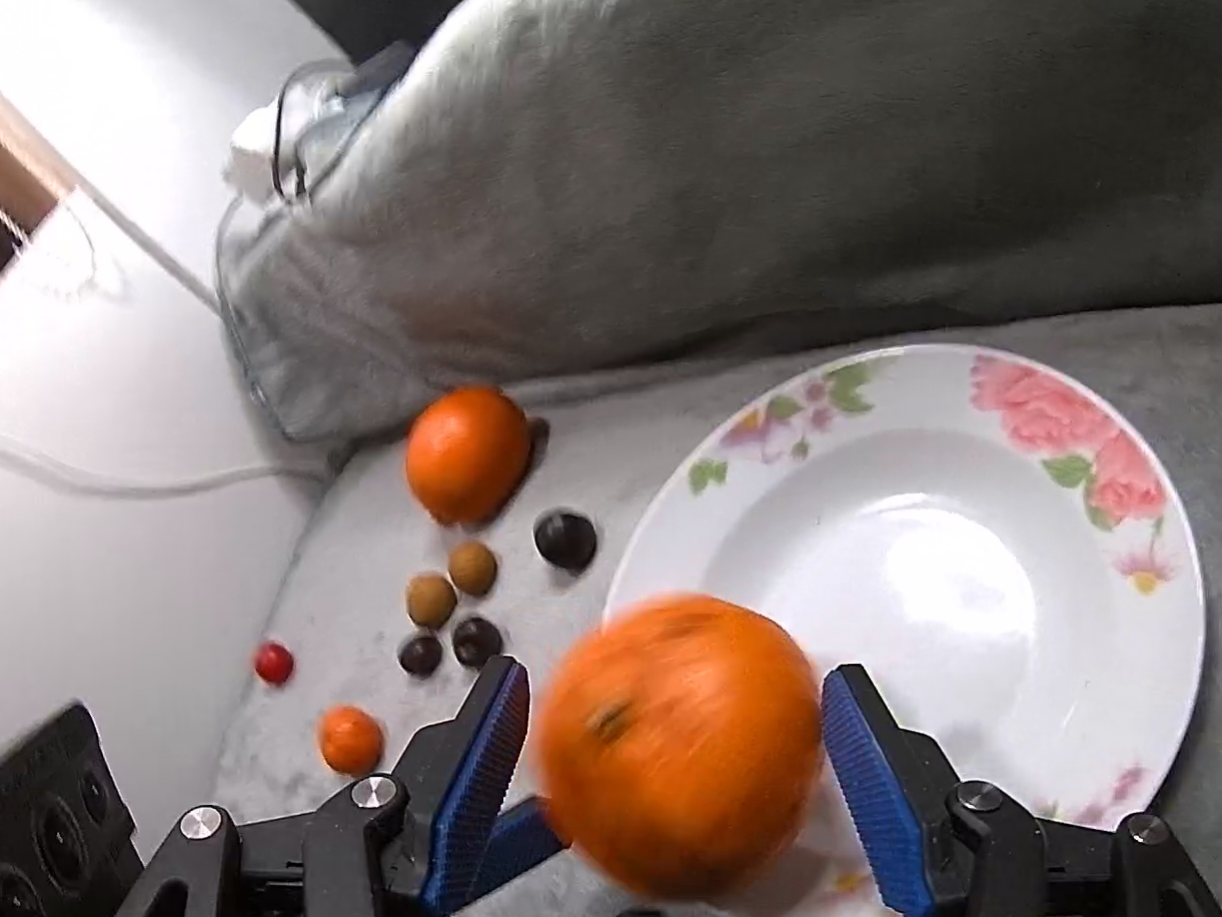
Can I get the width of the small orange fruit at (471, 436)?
Close to 7.4 centimeters.
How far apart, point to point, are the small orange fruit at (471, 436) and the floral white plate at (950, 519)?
Best guess: 23.0 centimeters.
